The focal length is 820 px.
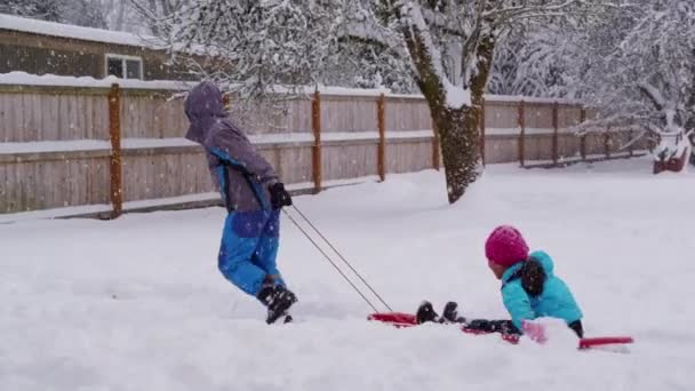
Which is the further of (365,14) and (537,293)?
(365,14)

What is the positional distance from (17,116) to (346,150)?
689cm

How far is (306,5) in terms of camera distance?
10602 millimetres

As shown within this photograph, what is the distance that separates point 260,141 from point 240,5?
10.3 feet

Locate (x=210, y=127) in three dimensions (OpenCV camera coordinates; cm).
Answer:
(-93, -46, 559)

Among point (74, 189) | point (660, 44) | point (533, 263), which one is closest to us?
point (533, 263)

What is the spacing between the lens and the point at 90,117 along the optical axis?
10.9m

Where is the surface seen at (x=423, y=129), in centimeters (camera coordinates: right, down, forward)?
(169, -146, 1828)

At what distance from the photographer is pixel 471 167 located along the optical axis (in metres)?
11.9

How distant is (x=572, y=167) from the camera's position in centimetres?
2345

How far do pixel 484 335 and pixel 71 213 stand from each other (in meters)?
7.57

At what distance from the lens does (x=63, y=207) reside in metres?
10.6

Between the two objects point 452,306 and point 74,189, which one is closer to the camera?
point 452,306

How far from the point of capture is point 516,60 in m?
26.5

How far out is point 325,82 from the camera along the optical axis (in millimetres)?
13758

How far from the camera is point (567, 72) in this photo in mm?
23234

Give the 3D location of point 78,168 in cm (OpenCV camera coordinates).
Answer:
(-353, -35, 1077)

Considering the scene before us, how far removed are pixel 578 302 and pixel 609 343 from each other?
6.63 feet

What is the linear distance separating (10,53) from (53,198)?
14.2 ft

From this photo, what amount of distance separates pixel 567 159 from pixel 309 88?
12.2m

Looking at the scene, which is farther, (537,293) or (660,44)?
(660,44)

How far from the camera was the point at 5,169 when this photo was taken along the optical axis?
990cm

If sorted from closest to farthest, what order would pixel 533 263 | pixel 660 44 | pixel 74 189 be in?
pixel 533 263
pixel 74 189
pixel 660 44
